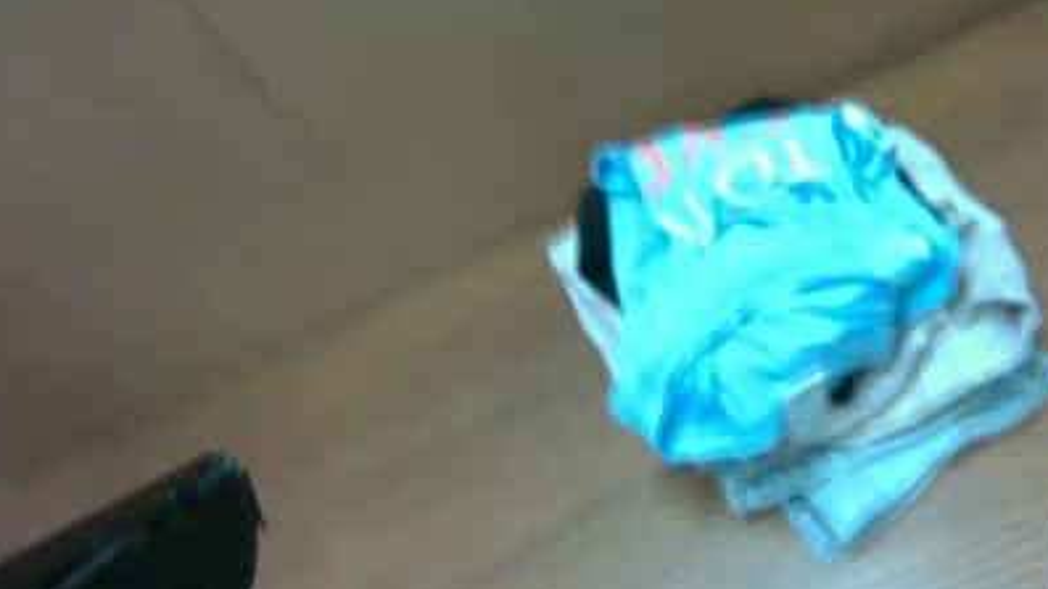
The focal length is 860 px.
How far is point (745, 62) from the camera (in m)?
0.712
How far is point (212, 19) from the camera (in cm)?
52.5
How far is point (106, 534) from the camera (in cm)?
7.1
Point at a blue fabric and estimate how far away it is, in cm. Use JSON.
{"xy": [782, 254], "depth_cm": 49.5}
